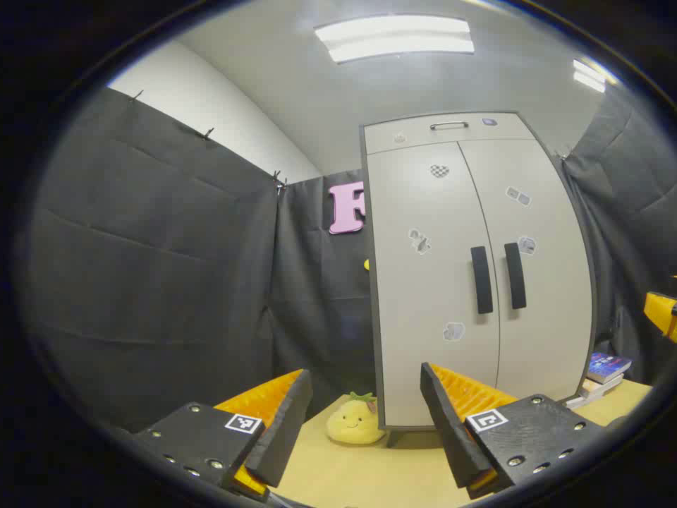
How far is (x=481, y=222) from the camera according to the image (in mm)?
424

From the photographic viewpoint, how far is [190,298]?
29.68 inches

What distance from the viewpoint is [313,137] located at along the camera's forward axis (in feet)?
7.83

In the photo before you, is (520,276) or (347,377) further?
(347,377)

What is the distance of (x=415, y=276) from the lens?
1.524 ft

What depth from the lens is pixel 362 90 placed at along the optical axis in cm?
163.6

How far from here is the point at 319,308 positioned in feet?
3.73

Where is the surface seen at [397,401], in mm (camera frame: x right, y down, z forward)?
(129, 401, 416)

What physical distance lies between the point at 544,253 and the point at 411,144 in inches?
18.79

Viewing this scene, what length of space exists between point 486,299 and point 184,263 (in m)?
1.00

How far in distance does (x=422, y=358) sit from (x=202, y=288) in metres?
0.86

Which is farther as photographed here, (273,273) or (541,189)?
(273,273)

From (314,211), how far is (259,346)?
900mm

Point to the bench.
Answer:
(364,480)

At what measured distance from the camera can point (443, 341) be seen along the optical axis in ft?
1.33

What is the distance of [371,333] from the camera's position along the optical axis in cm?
104.8

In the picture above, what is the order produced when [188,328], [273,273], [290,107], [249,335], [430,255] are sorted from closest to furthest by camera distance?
1. [430,255]
2. [188,328]
3. [249,335]
4. [273,273]
5. [290,107]

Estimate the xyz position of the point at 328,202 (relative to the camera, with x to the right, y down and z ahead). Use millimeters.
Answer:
(-59, -337, 1280)

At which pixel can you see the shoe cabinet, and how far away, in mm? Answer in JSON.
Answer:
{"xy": [477, 268], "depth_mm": 376}
